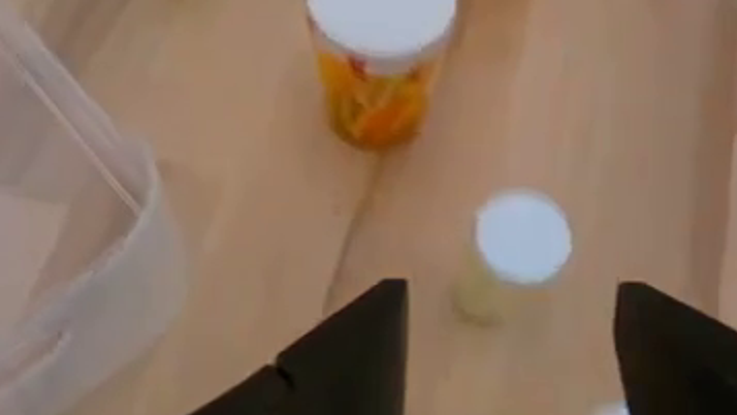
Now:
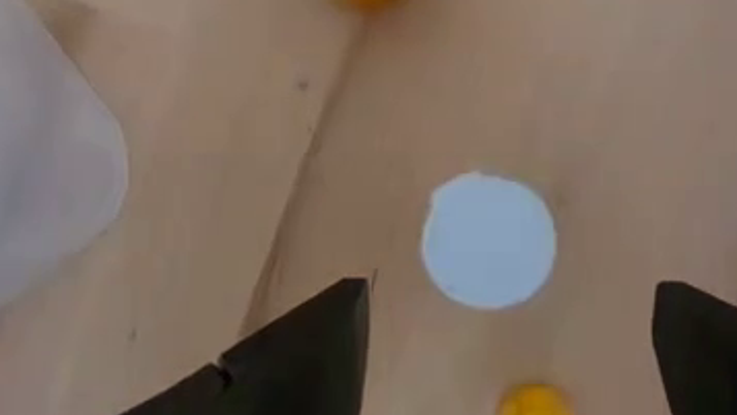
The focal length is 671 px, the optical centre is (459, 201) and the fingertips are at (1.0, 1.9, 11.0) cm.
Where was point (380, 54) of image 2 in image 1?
[393, 182]
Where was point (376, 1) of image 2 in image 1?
[388, 144]
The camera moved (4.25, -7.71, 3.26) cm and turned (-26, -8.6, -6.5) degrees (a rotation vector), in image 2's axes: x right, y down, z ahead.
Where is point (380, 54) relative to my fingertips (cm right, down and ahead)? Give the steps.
In image 1: (393, 182)
Lens distortion: small
Corrected for the turn = (393, 182) rotated by (26, 8.6, 6.5) degrees = (516, -152)
Parallax in y = -152 - 54 = -206 px
Pixels from centre = -152 - 201 = -353 px
Depth = (focal length * move down - pixels from centre * move ahead) / parallax = (671 * (-7.71) - (-353) * 3.26) / (-206) = (-5173.41 - (-1150.78)) / (-206) = -4022.63 / (-206) = 19.5 cm
Right of the camera = (x - centre x) * depth / focal length = (380 - 459) * 19.5 / 671 = -2.3 cm
Down from the camera = (y - centre y) * depth / focal length = (54 - 201) * 19.5 / 671 = -4.3 cm
Offset = (right, down, depth) - fingertips = (-2.3, -4.3, 19.5) - (1.0, 1.9, 11.0) = (-3.3, -6.2, 8.5) cm
Between the fingers? no
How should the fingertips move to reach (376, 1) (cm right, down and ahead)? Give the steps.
In image 1: (388, 144)
Lens distortion: small
Corrected for the turn = (388, 144) rotated by (26, 8.6, 6.5) degrees = (515, -202)
Parallax in y = -202 - 1 = -203 px
Pixels from centre = -202 - 201 = -403 px
Depth = (focal length * move down - pixels from centre * move ahead) / parallax = (671 * (-7.71) - (-403) * 3.26) / (-203) = (-5173.41 - (-1313.78)) / (-203) = -3859.63 / (-203) = 19.0 cm
Right of the camera = (x - centre x) * depth / focal length = (376 - 459) * 19.0 / 671 = -2.4 cm
Down from the camera = (y - centre y) * depth / focal length = (1 - 201) * 19.0 / 671 = -5.7 cm
Offset = (right, down, depth) - fingertips = (-2.4, -5.7, 19.0) - (1.0, 1.9, 11.0) = (-3.4, -7.6, 8.0) cm
Between the fingers? no
